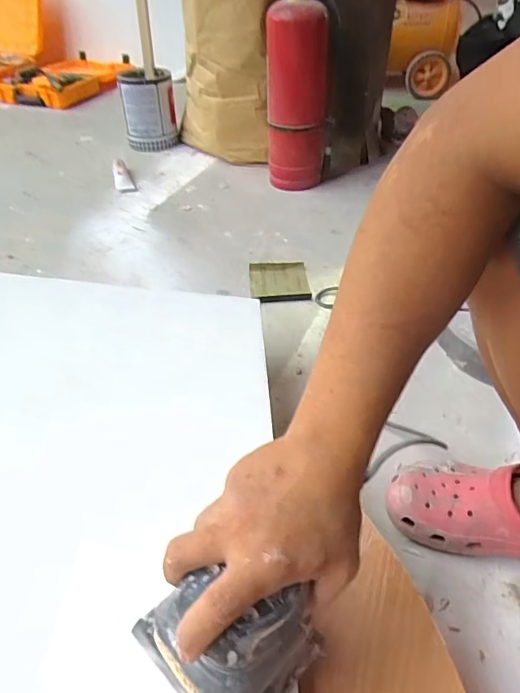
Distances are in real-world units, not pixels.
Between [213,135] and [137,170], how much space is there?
266mm

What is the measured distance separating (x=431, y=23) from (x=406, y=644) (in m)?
2.195

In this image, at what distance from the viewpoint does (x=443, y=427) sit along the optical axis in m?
0.682

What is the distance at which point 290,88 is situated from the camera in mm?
1220

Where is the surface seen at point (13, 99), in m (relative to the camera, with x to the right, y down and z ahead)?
(-1.116, -1.120, 2.145)

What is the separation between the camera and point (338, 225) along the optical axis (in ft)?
3.649

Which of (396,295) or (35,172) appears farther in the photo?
(35,172)

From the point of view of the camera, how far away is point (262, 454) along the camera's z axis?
1.033ft

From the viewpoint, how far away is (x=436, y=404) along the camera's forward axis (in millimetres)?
708

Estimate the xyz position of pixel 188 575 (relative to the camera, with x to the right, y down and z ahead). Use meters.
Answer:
(-0.044, 0.139, 0.288)

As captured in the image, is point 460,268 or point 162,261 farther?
point 162,261

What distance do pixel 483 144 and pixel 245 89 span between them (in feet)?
4.040

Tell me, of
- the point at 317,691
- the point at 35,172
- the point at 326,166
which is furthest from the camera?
the point at 35,172

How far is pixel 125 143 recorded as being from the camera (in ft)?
5.213

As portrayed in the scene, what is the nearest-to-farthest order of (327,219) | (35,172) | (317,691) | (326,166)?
(317,691)
(327,219)
(326,166)
(35,172)

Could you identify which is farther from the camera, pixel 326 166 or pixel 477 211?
pixel 326 166

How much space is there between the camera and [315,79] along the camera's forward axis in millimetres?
1234

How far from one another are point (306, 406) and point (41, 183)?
1.404 meters

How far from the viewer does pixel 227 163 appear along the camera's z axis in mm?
1440

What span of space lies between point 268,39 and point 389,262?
1083 mm

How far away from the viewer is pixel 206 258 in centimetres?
104.1

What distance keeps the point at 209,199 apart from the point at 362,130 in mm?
478

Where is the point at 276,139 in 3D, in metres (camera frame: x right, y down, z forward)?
(0.042, -0.524, 1.202)
